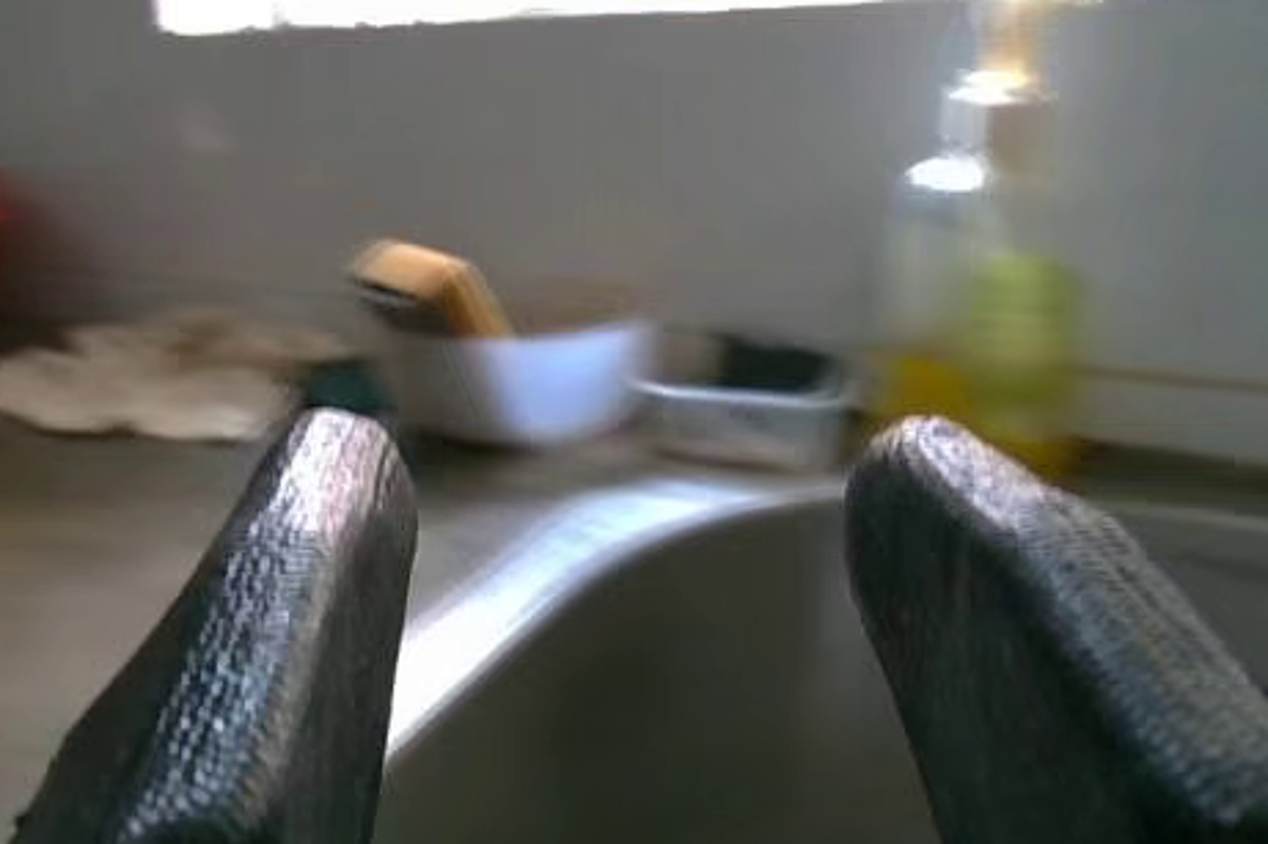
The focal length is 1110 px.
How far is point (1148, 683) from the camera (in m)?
0.062
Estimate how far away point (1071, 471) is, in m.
0.456
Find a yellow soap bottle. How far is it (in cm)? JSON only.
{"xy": [975, 281], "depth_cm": 42.2}
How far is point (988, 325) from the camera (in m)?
0.419
